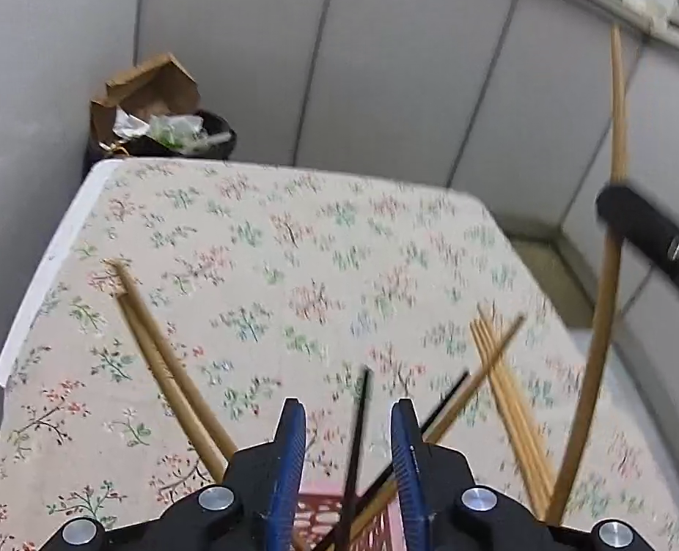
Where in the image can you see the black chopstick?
[350,482]

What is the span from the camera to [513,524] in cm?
6.5

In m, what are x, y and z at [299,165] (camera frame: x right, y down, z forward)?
(-0.098, -0.269, 1.087)

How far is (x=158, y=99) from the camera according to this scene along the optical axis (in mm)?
802

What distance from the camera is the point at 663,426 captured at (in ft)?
2.600

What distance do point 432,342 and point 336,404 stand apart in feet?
0.429

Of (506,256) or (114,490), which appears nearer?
(114,490)

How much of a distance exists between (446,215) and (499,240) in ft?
0.282

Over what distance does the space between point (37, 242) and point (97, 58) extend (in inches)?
14.02

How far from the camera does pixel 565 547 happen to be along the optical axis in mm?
62

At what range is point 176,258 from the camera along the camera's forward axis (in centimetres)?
45.0

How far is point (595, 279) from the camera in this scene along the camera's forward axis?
3.648 feet

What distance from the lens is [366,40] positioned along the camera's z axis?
0.894 metres

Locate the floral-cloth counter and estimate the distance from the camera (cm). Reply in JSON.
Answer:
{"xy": [277, 294], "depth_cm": 44.9}

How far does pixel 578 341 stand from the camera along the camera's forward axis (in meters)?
1.008

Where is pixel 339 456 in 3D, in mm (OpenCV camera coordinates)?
(-1, 138, 328)

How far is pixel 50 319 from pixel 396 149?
904mm

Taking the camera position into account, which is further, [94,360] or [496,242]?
[496,242]

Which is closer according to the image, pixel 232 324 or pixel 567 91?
pixel 232 324
